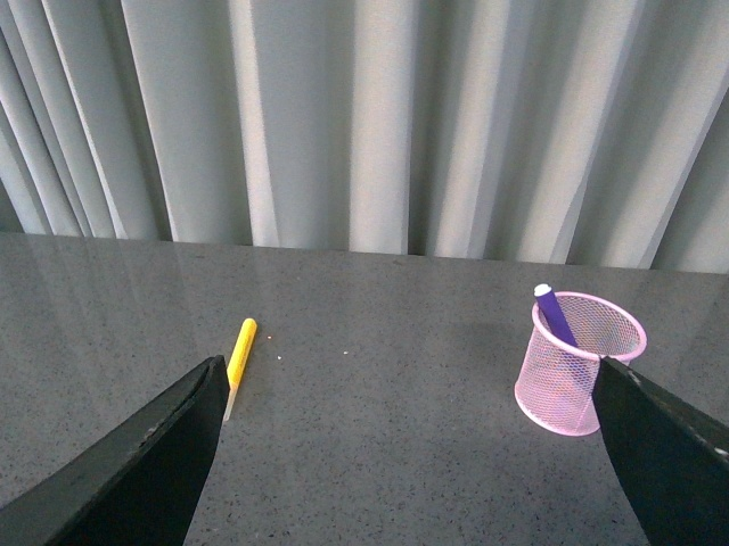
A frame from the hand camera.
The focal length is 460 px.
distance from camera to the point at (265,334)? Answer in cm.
50 centimetres or so.
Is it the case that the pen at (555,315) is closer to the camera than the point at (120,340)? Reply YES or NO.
YES
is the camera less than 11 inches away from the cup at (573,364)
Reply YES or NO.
NO
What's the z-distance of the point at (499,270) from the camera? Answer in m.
Roughly 0.65 metres.
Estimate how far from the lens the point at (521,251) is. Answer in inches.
Close to 27 inches.
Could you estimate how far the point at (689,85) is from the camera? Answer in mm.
It's about 530 millimetres away.
